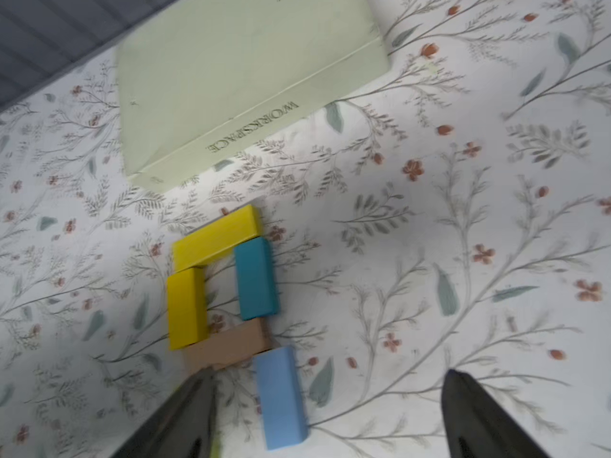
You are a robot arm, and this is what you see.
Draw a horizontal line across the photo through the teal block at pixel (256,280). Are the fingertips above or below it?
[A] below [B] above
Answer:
A
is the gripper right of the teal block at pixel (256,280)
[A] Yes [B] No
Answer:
A
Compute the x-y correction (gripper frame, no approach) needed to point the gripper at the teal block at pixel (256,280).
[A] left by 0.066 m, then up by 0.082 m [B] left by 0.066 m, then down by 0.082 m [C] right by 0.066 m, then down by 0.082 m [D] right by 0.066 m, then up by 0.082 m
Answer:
B
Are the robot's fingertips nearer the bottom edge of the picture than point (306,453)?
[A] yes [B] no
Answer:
B
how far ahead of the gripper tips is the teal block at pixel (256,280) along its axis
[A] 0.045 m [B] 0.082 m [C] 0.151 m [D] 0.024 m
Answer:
C
